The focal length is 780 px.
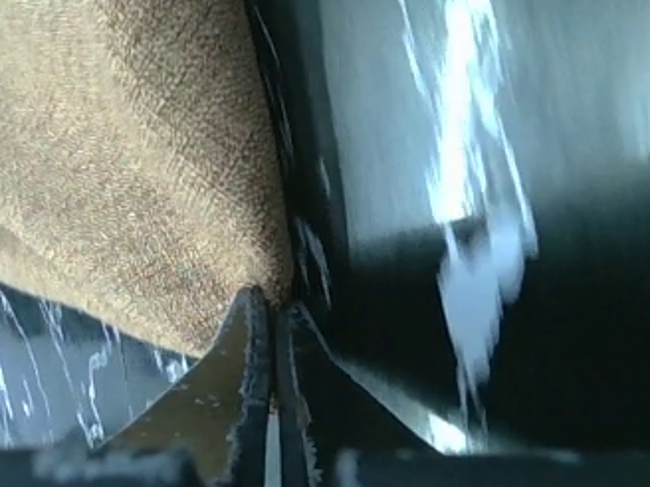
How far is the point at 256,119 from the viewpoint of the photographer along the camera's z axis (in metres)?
0.135

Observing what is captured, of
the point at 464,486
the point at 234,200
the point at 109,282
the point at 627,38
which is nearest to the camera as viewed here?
the point at 464,486

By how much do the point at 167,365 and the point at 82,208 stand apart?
0.049 m

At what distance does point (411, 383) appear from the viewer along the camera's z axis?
0.133 metres

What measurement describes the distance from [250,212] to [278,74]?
25 mm

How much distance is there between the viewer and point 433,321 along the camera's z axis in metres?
0.124

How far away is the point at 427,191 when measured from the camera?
0.378ft

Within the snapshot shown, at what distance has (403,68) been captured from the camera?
110mm

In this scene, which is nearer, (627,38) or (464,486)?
(464,486)

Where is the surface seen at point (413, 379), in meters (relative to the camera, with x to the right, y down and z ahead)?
(0.015, 0.023, 0.132)

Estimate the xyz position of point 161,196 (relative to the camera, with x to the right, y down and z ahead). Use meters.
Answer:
(-0.033, -0.009, 0.156)

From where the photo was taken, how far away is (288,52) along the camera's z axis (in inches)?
5.04

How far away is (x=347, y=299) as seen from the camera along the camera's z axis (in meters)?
0.139

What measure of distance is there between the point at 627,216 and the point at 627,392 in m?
0.024

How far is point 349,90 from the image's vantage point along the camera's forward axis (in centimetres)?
12.0

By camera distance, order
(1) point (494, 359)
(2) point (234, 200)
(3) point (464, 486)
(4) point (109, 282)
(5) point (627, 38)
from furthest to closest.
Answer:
(4) point (109, 282) > (2) point (234, 200) > (1) point (494, 359) > (5) point (627, 38) > (3) point (464, 486)

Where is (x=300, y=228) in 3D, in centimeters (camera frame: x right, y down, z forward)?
(-0.5, -0.3, 14.3)

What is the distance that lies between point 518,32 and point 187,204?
75 millimetres

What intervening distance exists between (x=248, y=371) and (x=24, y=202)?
13.3cm

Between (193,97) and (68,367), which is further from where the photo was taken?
(68,367)

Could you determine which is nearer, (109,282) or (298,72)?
(298,72)

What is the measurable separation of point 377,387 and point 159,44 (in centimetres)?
7.1

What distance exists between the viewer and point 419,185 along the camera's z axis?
0.116 m
